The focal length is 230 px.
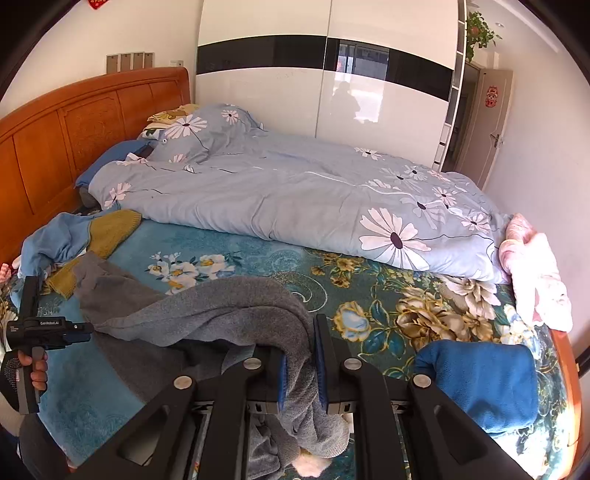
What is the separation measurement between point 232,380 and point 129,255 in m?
0.617

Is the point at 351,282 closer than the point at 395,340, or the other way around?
the point at 395,340

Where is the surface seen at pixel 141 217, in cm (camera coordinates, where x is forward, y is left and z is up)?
(60.1, 51.5, 13.9)

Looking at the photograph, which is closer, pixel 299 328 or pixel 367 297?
pixel 299 328

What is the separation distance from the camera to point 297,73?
1.266 m

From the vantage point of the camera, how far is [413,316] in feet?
1.363

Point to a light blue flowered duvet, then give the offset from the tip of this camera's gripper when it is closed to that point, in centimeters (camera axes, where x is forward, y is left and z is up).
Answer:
[295, 192], offset (52.8, 1.3, 23.7)

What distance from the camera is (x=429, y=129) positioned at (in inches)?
52.61

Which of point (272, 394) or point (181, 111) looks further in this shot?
point (181, 111)

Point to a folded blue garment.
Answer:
[486, 380]

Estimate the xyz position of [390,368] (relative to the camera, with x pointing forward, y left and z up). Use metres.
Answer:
(0.331, -0.154, -0.184)

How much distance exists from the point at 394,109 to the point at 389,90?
0.153 m

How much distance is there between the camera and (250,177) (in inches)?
28.64

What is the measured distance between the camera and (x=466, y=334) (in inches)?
14.89

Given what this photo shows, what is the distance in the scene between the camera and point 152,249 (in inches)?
20.58

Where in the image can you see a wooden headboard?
(73, 125)

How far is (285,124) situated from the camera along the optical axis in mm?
1567

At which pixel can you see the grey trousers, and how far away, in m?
[221,307], 0.110 m

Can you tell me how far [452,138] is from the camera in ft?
8.762

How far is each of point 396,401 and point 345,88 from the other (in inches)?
71.68

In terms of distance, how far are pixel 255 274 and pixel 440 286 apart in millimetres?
447
